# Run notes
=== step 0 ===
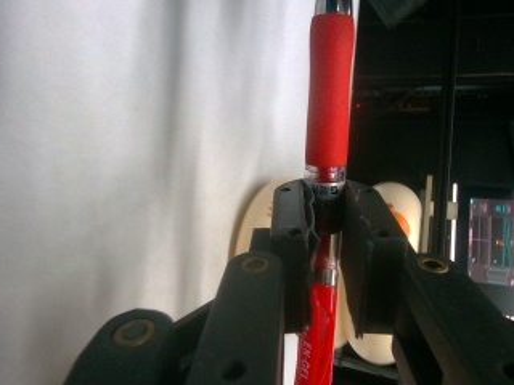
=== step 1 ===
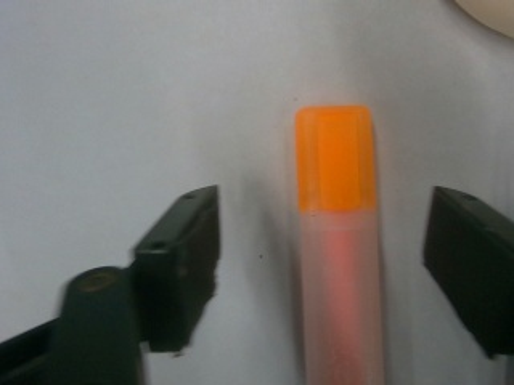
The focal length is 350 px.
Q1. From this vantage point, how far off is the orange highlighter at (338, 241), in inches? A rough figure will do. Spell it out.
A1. four inches

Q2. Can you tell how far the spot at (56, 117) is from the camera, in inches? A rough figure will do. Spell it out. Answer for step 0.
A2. four inches

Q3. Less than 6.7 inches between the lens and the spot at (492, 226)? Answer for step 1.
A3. yes

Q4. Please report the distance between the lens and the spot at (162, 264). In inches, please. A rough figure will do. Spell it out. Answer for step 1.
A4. three inches

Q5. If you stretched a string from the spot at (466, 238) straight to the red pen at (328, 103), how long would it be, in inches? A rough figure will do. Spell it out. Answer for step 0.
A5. sixty-eight inches

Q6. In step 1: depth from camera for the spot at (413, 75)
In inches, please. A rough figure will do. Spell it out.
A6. five inches

